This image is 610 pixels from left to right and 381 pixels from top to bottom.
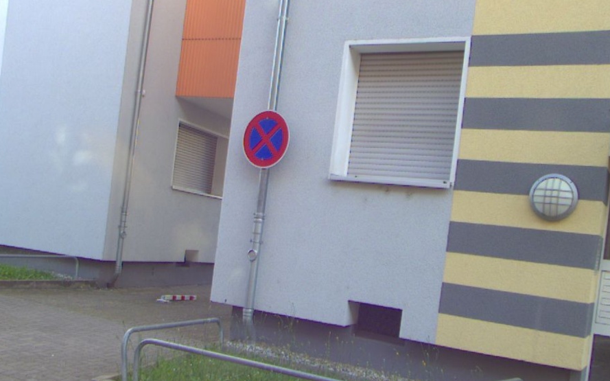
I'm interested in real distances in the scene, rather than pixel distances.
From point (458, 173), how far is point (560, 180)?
89 cm

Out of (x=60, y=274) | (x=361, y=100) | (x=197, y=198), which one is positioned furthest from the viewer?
(x=197, y=198)

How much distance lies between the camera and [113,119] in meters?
11.8

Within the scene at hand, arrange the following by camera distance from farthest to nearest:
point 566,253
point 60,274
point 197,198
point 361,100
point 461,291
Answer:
point 197,198
point 60,274
point 361,100
point 461,291
point 566,253

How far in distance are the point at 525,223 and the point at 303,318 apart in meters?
2.36

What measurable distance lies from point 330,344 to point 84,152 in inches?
272

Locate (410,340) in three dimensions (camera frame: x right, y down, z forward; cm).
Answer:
(100, 137, 640)

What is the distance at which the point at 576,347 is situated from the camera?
18.9 ft

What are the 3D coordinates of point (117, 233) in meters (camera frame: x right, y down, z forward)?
(-3.35, 0.73, 11.94)

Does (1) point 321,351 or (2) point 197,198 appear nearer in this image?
(1) point 321,351

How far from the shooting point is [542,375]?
6.01m

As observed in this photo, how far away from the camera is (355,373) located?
6.52m

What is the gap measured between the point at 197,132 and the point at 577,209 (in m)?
10.2

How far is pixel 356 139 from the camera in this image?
7.24 m

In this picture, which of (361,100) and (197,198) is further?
(197,198)

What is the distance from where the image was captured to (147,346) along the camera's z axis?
23.8ft

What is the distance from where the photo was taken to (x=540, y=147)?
20.0ft

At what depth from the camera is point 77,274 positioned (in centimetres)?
1160

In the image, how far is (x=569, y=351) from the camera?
5794mm

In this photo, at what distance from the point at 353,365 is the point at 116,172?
657 centimetres

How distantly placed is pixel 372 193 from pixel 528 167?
4.81 feet

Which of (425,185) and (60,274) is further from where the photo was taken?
(60,274)

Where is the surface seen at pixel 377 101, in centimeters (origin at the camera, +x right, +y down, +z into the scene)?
(74, -87, 718)
